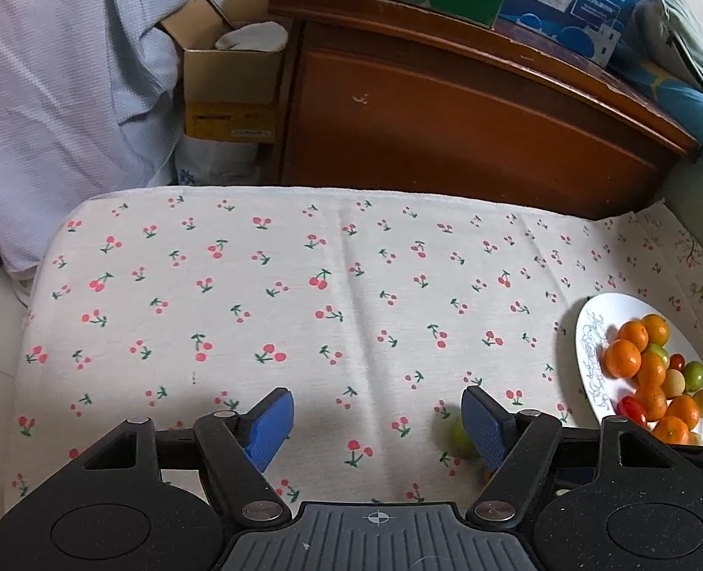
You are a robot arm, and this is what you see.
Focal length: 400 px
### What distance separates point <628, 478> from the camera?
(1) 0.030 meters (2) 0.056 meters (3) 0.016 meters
2

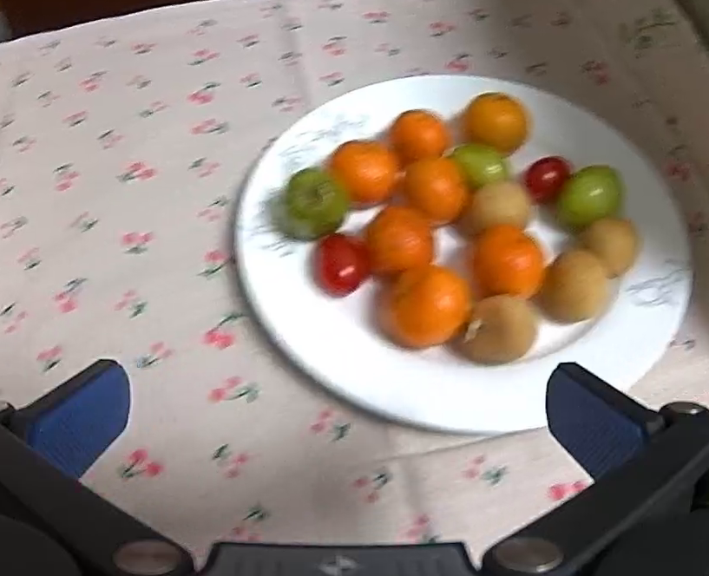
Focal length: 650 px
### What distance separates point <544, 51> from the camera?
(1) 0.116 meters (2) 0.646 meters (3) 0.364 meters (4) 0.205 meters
3

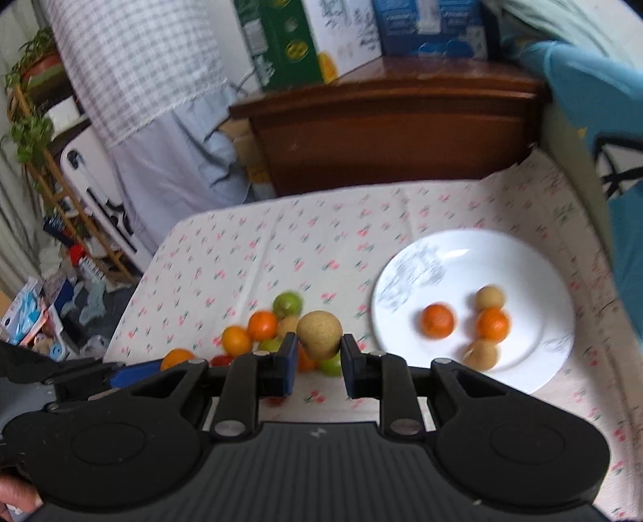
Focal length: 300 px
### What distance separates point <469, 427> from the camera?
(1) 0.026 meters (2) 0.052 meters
2

